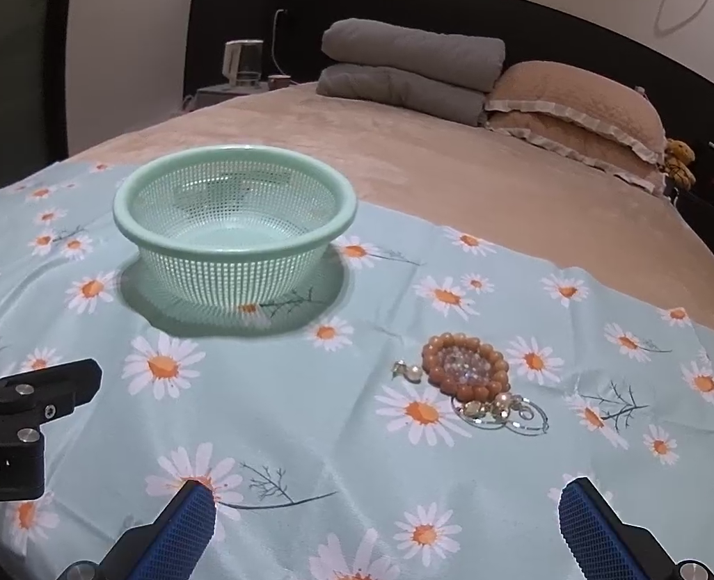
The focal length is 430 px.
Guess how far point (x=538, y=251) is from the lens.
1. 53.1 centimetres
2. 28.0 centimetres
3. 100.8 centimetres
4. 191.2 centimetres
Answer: 1.
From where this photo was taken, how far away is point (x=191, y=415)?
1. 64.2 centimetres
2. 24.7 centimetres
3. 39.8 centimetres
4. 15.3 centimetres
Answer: 2.
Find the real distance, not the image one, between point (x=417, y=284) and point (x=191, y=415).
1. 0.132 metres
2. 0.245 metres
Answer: 2.
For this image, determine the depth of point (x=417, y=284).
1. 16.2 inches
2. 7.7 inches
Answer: 1.
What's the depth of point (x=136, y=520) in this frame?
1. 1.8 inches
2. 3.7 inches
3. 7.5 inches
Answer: 3.
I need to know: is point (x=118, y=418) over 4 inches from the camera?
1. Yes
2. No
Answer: 1.
